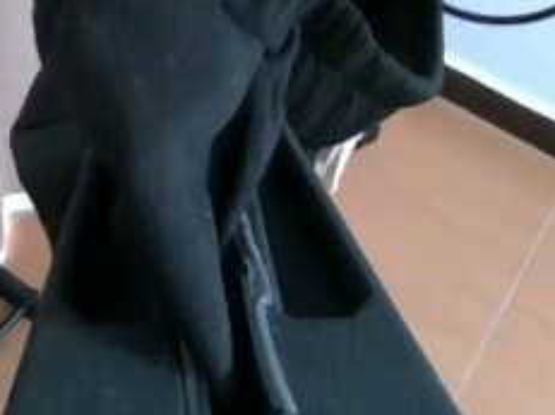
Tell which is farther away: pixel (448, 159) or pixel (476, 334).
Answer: pixel (448, 159)
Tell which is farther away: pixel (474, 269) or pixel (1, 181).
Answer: pixel (474, 269)
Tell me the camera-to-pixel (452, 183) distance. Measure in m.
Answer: 1.75 m
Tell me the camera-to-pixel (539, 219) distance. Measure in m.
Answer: 1.73 m
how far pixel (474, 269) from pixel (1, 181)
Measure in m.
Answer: 0.92 m
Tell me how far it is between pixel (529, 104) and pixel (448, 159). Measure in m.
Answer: 0.21 m
